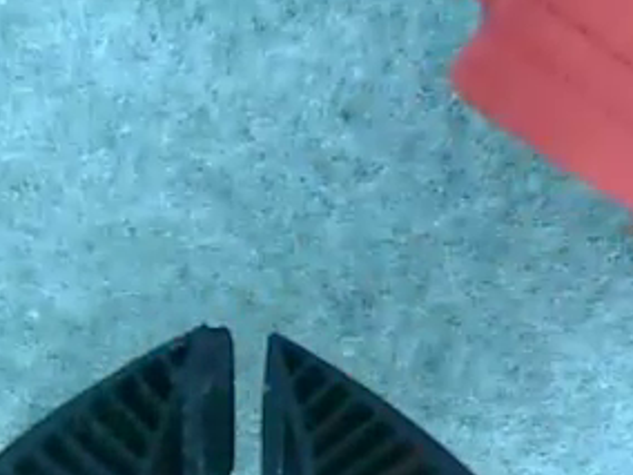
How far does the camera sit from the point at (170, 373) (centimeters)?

12.4 cm

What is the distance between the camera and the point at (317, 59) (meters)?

0.183 m

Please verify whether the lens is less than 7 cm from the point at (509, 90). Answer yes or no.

No

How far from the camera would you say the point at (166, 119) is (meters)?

0.194 m

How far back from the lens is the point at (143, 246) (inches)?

8.3 in

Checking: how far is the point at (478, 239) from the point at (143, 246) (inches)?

2.7 in

